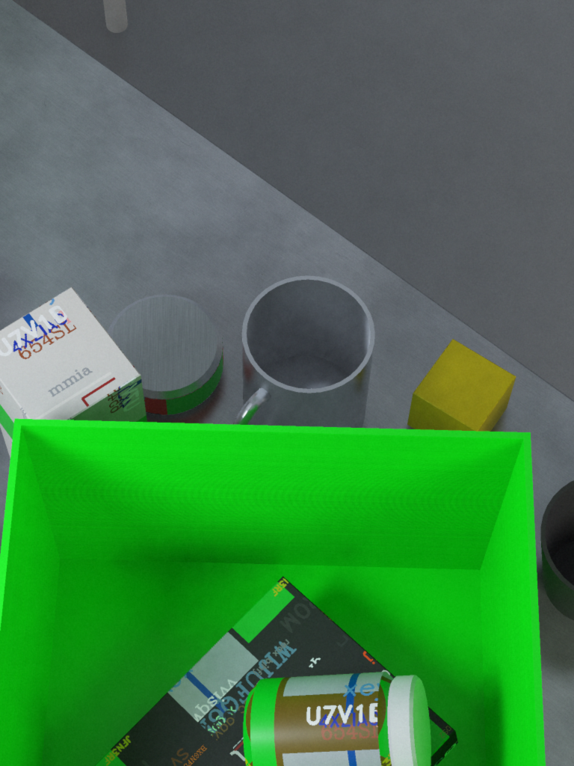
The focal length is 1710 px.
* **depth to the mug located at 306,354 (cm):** 125.6
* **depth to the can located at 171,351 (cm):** 122.3
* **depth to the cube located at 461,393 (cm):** 119.2
